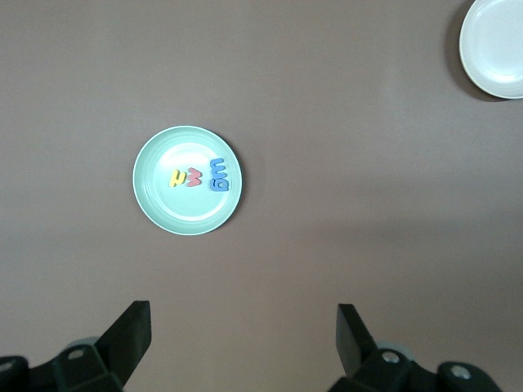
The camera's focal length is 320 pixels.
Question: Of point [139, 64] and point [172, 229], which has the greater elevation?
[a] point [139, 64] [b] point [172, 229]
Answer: b

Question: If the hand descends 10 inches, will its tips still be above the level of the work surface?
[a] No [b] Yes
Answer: b

